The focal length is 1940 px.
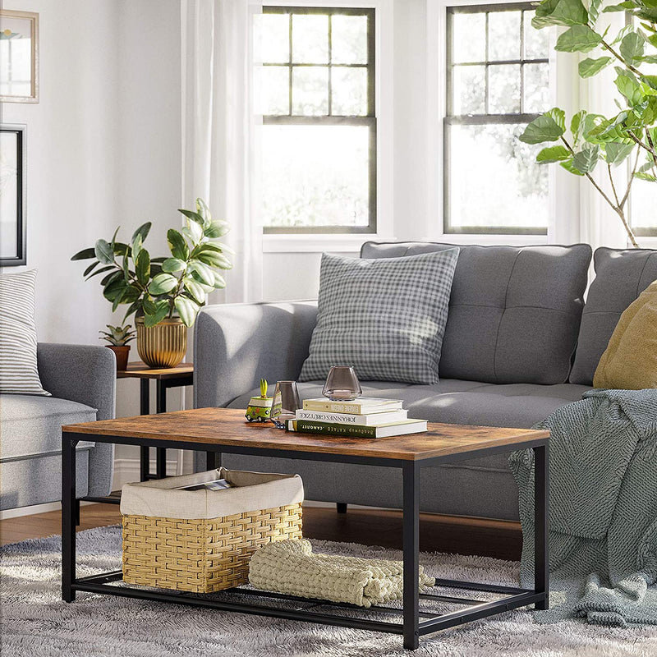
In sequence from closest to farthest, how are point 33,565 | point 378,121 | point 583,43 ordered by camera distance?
point 33,565, point 583,43, point 378,121

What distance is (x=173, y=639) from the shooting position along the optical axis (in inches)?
178

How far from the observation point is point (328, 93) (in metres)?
8.95

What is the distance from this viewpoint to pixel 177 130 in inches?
343

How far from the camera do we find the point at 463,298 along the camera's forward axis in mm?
7088

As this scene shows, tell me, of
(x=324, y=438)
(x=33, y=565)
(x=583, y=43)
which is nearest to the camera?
(x=324, y=438)

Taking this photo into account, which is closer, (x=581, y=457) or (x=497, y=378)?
(x=581, y=457)

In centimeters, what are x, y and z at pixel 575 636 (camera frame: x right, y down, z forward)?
(57, 71, 449)

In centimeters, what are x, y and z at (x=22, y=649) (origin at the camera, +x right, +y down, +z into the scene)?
(-69, 73, 440)

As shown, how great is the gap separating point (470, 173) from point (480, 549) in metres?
2.83

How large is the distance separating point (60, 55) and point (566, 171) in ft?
7.19

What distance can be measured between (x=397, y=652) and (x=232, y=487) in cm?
112

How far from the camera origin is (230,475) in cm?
530

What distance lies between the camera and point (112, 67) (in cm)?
862

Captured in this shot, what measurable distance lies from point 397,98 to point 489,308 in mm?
2206

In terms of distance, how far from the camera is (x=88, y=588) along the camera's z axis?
4.99 meters

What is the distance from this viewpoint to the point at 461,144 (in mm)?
8922

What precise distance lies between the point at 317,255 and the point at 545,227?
3.38ft

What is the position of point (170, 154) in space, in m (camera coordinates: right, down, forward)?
(-0.71, -0.78, 8.71)

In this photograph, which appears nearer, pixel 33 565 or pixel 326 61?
pixel 33 565

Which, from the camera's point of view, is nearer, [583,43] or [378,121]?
[583,43]

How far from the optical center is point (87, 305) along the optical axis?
839 centimetres

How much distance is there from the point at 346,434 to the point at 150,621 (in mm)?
704
